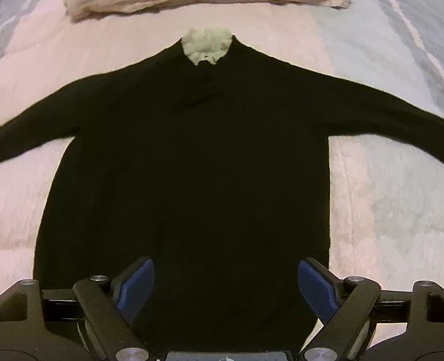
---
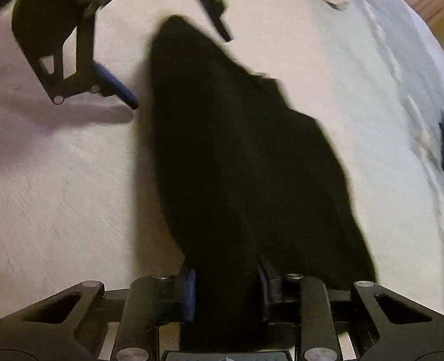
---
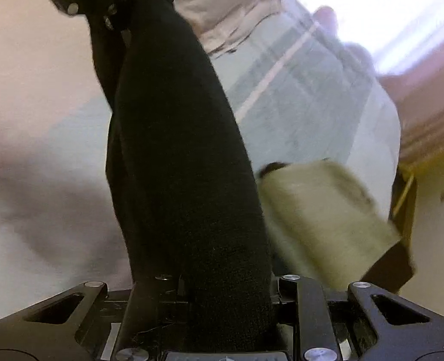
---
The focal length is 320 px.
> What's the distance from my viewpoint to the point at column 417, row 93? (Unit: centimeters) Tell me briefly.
It's 158.0 cm away.
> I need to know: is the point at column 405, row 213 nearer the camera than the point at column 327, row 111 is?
no
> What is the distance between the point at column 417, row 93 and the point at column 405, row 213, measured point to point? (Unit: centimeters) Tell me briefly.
About 84.1 cm, straight-line.
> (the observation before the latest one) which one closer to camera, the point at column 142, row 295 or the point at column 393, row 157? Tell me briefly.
Closer: the point at column 142, row 295
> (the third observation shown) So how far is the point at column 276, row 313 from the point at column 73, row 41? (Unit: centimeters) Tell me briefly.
Somewhere around 71.8 cm.
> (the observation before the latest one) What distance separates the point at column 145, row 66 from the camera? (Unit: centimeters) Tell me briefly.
26.1 cm from the camera.
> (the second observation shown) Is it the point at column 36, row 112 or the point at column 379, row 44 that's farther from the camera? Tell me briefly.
It's the point at column 379, row 44.
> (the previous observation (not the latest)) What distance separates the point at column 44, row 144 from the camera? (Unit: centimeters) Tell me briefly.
Its depth is about 19.0 cm.
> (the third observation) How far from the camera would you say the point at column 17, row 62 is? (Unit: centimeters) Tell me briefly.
I'd say 52.8 cm.
